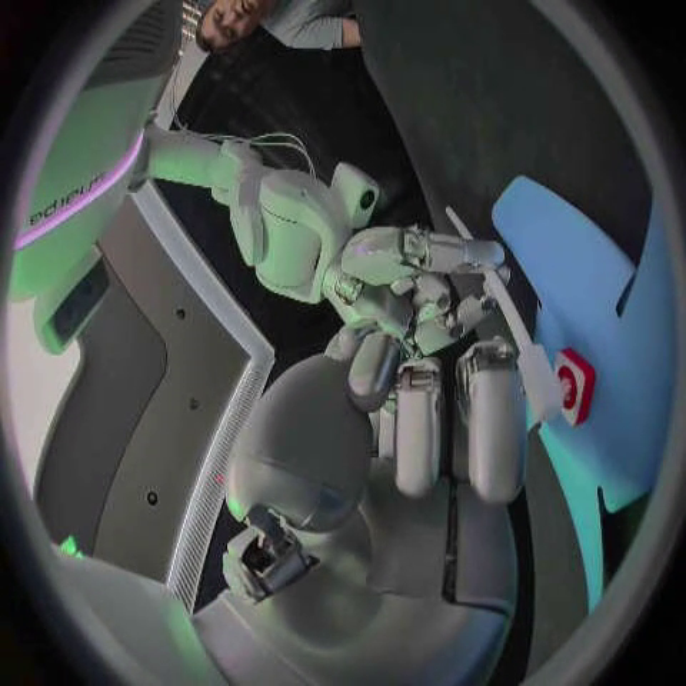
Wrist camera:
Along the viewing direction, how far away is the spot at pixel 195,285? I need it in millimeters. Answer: Somewhere near 1272 mm.
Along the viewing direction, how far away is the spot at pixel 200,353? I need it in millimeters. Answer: Somewhere near 1279 mm.
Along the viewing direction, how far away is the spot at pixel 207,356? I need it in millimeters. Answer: Somewhere near 1332 mm.
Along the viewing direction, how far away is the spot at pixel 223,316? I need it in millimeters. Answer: Somewhere near 1499 mm.
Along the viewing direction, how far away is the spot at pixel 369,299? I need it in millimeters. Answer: Somewhere near 177 mm.
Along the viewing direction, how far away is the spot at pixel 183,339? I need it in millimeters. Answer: Somewhere near 1161 mm.
